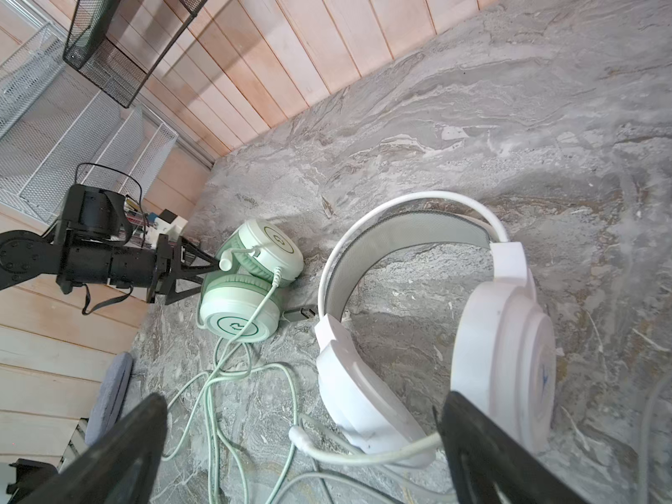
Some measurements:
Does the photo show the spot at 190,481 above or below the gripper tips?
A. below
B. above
A
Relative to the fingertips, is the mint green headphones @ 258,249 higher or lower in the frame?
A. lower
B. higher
B
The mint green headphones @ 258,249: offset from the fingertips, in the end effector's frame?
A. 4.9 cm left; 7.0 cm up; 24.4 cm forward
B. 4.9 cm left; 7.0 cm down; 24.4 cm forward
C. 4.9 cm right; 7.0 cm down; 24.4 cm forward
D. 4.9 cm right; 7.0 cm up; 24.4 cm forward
B
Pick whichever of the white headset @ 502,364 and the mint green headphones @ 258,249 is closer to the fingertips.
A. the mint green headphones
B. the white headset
B
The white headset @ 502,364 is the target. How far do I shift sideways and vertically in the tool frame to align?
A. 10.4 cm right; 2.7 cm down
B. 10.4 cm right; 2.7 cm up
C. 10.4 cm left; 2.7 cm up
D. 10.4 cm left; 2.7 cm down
A
